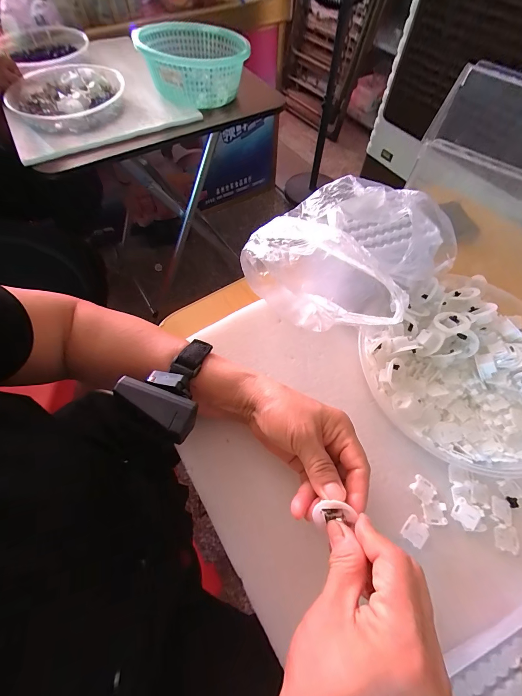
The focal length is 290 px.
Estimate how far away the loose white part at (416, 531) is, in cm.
25.8
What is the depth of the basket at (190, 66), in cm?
64.3
